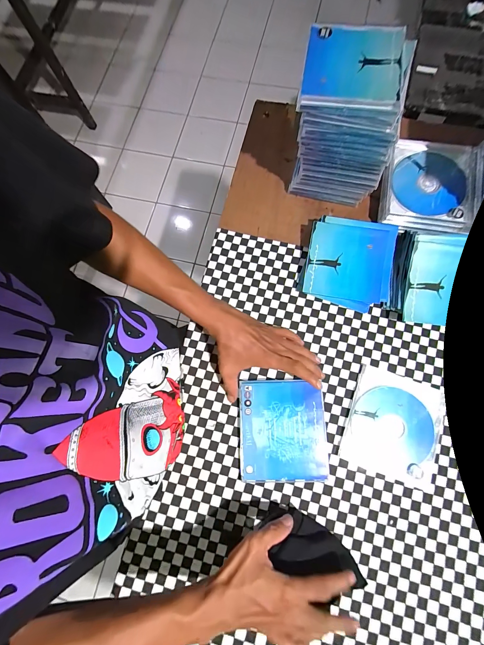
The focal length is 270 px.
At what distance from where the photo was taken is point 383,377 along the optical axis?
40.9 centimetres

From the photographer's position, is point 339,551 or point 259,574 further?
point 339,551

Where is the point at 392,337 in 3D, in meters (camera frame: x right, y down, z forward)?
(0.237, 0.024, 0.426)

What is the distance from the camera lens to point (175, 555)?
364 mm

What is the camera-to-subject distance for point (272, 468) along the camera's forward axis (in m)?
0.377

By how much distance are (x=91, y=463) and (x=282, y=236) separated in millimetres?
414

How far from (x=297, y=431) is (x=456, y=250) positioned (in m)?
0.350

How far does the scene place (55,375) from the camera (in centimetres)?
17.1

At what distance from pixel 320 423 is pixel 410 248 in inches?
11.56

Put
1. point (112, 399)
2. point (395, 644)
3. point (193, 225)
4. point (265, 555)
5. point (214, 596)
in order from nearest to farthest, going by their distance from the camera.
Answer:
point (112, 399) < point (214, 596) < point (265, 555) < point (395, 644) < point (193, 225)

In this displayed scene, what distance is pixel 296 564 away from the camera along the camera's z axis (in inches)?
12.72

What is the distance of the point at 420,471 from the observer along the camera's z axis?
378 mm

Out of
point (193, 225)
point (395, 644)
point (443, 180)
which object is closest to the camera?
point (395, 644)

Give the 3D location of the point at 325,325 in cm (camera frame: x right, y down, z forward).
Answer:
(13.4, 0.5, 43.3)

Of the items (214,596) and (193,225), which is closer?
(214,596)

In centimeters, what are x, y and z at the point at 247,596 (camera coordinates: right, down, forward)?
(0.6, 29.4, 28.2)

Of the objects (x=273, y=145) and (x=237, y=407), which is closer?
(x=237, y=407)

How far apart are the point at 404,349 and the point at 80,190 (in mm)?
472

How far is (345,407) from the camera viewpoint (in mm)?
404

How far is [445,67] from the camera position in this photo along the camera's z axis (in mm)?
554

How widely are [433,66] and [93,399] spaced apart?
830mm

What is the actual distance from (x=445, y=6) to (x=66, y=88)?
1898mm

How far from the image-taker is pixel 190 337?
0.436 meters
